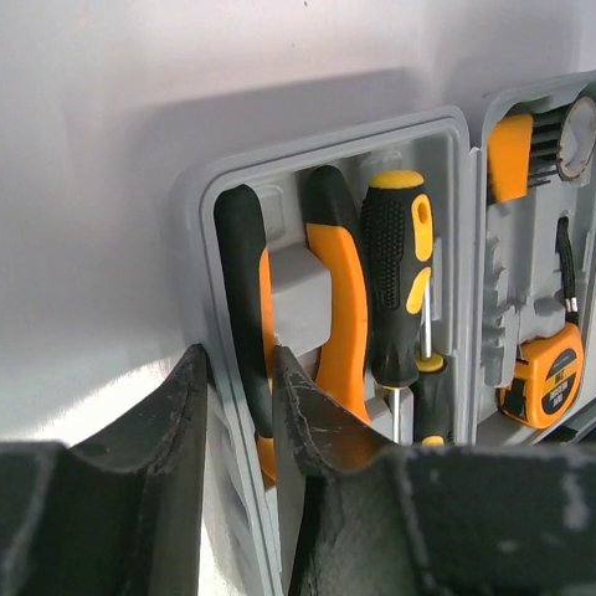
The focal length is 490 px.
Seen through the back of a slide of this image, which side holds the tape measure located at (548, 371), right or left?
left
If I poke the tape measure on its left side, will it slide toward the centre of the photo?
no
